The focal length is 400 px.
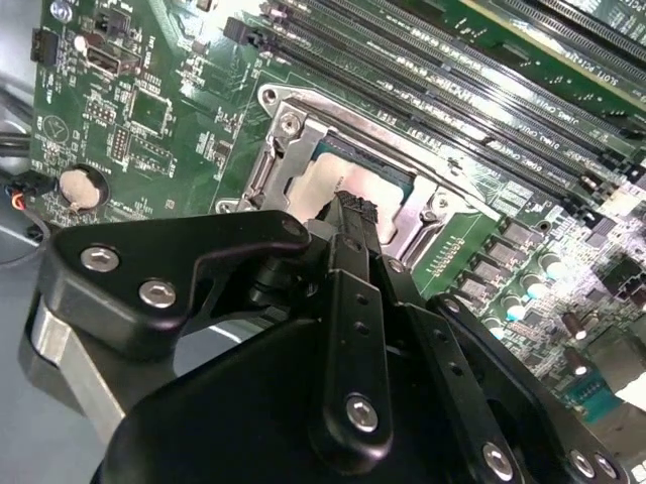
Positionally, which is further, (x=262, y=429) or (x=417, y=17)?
(x=417, y=17)

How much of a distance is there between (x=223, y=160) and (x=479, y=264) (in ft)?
0.395

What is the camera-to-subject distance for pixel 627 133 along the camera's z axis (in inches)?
5.59

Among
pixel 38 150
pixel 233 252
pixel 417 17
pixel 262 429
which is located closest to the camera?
pixel 262 429

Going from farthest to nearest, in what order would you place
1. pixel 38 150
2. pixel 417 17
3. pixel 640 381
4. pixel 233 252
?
1. pixel 38 150
2. pixel 640 381
3. pixel 417 17
4. pixel 233 252

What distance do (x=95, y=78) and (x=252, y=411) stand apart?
164mm

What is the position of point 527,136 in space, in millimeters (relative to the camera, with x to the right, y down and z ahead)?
(78, -39, 150)

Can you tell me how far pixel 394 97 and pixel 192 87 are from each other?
8.1cm

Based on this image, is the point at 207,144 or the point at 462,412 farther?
the point at 207,144

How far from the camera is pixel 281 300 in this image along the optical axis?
0.355ft

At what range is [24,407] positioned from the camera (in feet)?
0.600

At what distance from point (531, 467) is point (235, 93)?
0.154m

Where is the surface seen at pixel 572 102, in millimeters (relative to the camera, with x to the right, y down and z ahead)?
(89, -49, 140)

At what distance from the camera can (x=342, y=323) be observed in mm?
81

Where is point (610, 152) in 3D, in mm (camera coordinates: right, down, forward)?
(107, -32, 146)

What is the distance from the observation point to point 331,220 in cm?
14.4

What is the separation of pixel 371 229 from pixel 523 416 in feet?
0.241

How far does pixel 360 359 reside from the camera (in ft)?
0.241

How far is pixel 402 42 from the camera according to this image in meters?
0.141

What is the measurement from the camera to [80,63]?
6.47 inches

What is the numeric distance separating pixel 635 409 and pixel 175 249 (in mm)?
214

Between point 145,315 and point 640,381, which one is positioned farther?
point 640,381

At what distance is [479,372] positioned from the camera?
0.102 metres
